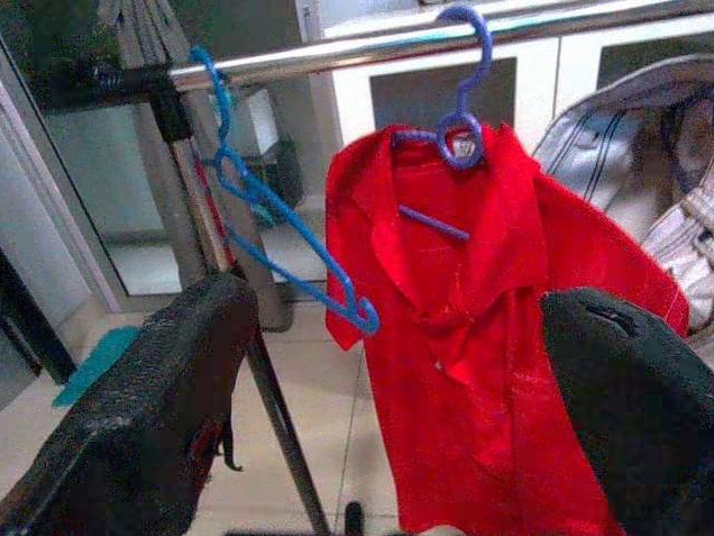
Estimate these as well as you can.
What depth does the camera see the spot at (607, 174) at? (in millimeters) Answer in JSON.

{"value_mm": 434}

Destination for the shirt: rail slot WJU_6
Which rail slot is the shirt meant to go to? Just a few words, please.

Rail slot WJU_6

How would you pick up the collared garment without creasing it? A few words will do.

Lift it gently by the shoulders.

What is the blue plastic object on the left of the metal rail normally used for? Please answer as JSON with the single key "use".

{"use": "hanging clothes"}

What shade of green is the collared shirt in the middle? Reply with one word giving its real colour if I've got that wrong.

Red

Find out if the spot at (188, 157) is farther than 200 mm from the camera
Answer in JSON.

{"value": true}

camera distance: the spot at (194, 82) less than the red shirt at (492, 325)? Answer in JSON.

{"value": true}

